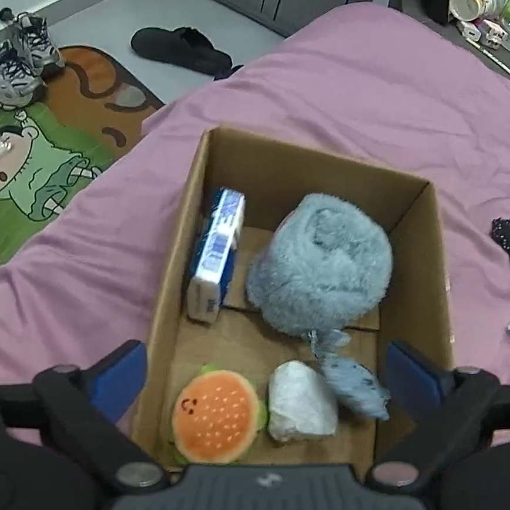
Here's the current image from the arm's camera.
Q: How far is the cardboard box at x=274, y=173 located from the plush hamburger at x=218, y=414? In millimetres, please. Use a full sentence.
A: Measured in 3D, the distance from the cardboard box at x=274, y=173 to the plush hamburger at x=218, y=414 is 157 mm.
Q: From the camera, how far is the pink bedsheet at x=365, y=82? In millimetres, please. Use a full sentence.
A: The pink bedsheet is at a depth of 465 mm.
Q: Width across the grey fluffy ball at x=326, y=265, please. In millimetres, please. Use a full sentence.
A: The true width of the grey fluffy ball at x=326, y=265 is 74 mm.
Q: Depth reading at the grey fluffy ball at x=326, y=265? In millimetres, please. Use a full sentence.
A: By my estimate, the grey fluffy ball at x=326, y=265 is 257 mm from the camera.
